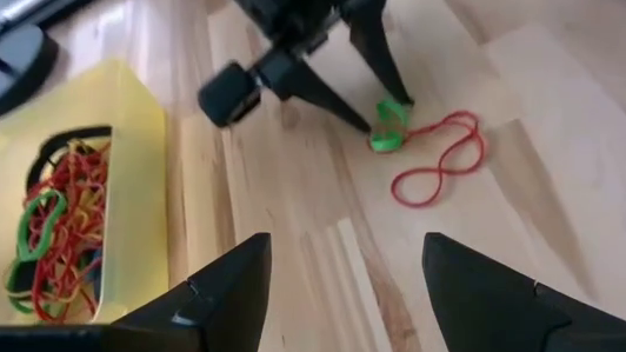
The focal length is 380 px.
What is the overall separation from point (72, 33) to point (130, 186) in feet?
1.397

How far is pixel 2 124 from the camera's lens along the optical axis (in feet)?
1.260

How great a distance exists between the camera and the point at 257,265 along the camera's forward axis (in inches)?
3.42

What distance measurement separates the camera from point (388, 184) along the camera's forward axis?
0.827 ft

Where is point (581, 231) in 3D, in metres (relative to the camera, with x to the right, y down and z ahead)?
(0.140, 0.029, 0.193)

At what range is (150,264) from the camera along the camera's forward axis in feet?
0.895

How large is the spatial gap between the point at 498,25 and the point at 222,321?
29.5 centimetres

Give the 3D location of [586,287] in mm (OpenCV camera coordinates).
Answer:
(134, 55, 181)

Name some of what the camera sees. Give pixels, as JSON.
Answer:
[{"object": "bunched green band", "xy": [386, 131]}]

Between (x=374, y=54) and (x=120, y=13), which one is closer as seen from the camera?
(x=374, y=54)

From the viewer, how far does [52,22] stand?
608mm

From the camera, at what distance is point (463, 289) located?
8.2 cm

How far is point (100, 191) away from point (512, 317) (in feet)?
1.145

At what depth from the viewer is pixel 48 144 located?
39.3 centimetres

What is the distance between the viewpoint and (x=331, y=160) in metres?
0.280

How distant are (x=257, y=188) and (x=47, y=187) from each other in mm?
205

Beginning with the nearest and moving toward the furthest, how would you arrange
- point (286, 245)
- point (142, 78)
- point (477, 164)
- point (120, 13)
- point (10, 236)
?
point (477, 164)
point (286, 245)
point (10, 236)
point (142, 78)
point (120, 13)

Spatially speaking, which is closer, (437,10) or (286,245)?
(286,245)
